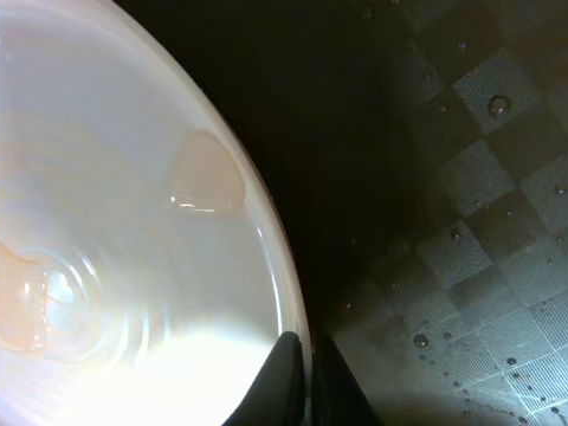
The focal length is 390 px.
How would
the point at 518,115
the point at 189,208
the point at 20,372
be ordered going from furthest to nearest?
the point at 20,372 → the point at 189,208 → the point at 518,115

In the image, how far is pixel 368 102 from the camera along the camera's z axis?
0.280 ft

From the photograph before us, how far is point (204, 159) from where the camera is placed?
0.310 ft

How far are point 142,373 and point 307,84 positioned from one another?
96 mm

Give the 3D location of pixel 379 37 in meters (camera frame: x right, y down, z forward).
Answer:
(0.021, -0.038, 0.082)

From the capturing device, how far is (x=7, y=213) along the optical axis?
0.382ft

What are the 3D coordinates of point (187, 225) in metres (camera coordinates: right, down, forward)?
(-0.025, 0.003, 0.100)

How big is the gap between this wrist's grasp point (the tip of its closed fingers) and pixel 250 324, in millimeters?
17

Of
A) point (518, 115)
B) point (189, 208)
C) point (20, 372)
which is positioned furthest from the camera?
point (20, 372)

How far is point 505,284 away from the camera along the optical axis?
87 millimetres

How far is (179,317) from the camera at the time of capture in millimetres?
108

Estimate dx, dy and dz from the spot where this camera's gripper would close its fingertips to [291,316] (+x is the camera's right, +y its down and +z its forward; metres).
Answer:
(-0.003, -0.008, 0.004)

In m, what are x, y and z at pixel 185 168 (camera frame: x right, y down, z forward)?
(-0.024, -0.011, 0.097)

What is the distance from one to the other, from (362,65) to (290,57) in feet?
0.055

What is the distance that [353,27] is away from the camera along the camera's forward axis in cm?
8.3

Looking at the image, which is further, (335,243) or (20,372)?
(20,372)

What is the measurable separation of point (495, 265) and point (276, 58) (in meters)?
0.070

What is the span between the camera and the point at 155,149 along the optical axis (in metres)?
0.098

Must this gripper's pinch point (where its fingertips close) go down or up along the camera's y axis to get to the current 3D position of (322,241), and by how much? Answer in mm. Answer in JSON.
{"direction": "up", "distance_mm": 27}

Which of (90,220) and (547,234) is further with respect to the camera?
(90,220)

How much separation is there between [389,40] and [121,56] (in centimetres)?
6.4

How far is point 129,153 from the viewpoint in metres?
0.100

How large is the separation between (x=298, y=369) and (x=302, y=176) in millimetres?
44

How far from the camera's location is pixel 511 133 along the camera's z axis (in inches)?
3.13

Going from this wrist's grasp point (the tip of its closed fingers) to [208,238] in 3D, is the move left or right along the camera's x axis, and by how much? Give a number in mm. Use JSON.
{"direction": "left", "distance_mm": 24}

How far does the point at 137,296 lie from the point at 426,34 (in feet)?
0.326
